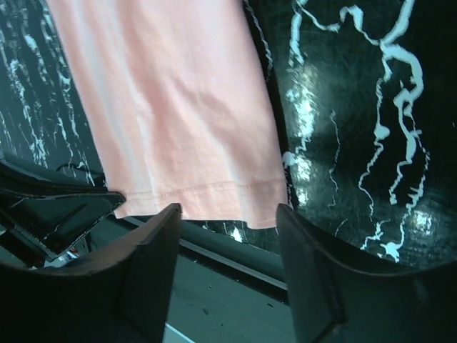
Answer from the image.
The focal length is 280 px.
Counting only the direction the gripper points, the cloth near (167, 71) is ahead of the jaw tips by one hundred thirteen millimetres.
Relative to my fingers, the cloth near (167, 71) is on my left.
